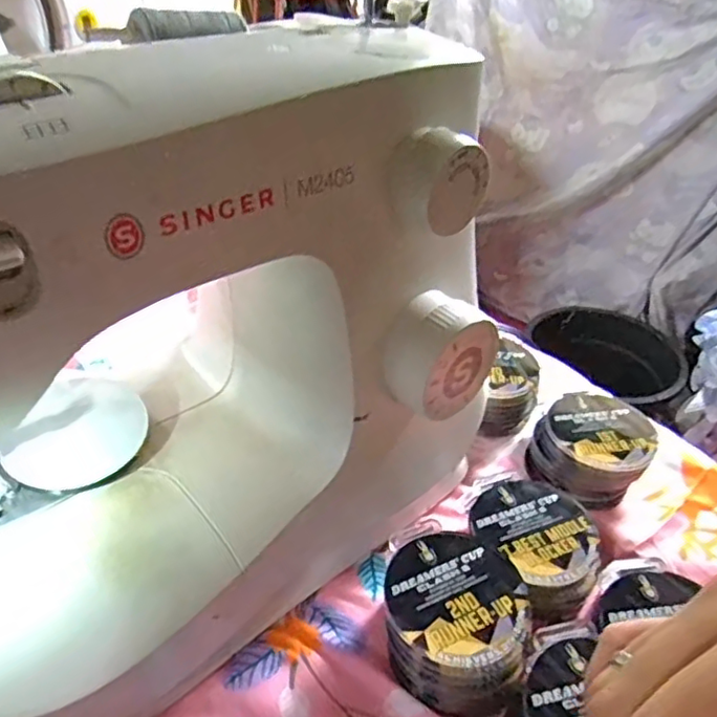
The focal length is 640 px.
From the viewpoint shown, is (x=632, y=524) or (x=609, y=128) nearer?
(x=632, y=524)

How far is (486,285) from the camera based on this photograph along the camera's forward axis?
179.5 cm

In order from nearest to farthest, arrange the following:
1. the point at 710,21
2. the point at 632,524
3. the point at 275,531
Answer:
the point at 275,531 → the point at 632,524 → the point at 710,21

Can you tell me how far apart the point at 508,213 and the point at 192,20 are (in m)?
1.430

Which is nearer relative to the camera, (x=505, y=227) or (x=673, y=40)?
(x=673, y=40)

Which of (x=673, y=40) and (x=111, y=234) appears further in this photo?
(x=673, y=40)

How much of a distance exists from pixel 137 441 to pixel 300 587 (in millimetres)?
125

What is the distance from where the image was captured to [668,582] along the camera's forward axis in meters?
0.358

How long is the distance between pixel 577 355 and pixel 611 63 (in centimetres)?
63.5

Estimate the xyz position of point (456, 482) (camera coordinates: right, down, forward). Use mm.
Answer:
(69, 88, 451)

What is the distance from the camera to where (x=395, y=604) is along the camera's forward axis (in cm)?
33.0

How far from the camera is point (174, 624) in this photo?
286mm

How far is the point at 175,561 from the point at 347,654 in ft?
0.372

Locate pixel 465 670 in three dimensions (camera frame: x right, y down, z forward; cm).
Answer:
(5.2, 15.2, 31.1)

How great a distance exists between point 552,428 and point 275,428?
0.659 ft

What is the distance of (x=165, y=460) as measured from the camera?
13.51 inches

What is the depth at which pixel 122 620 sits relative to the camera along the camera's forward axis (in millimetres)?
280

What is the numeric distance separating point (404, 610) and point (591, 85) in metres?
1.390

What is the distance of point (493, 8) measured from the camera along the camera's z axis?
141.8 centimetres

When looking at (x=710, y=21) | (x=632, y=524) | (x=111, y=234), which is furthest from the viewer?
(x=710, y=21)

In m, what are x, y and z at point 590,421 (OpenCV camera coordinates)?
(0.164, 0.045, 0.452)

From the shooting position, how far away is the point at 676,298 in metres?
1.413

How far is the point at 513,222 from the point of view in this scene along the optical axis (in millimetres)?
1636
